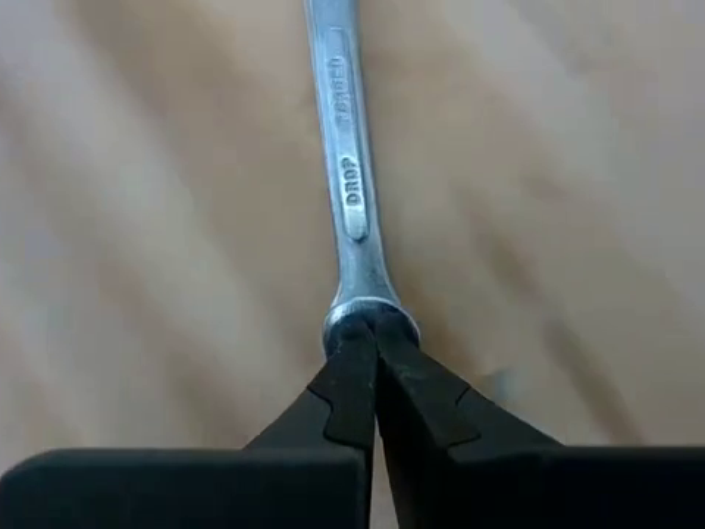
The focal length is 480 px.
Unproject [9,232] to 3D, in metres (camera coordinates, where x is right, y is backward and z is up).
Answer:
(-0.073, -0.098, 0.007)

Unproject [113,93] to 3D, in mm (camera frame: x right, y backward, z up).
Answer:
(-48, -93, 34)

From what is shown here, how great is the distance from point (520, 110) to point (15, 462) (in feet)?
0.414

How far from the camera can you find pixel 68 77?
0.094m

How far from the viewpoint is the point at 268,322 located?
0.091m

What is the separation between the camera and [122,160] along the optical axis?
92mm

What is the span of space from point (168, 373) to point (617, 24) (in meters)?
0.107

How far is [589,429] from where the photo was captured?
0.088m

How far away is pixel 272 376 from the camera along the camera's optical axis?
9.1 centimetres

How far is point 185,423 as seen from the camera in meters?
0.093

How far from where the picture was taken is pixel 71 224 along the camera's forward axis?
0.306ft

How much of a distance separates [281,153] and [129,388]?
0.182 feet

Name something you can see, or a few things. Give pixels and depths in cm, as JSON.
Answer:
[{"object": "silver wrench", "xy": [344, 163], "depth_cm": 8.9}]

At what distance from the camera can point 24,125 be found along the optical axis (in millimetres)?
97

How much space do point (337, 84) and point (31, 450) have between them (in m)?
0.100
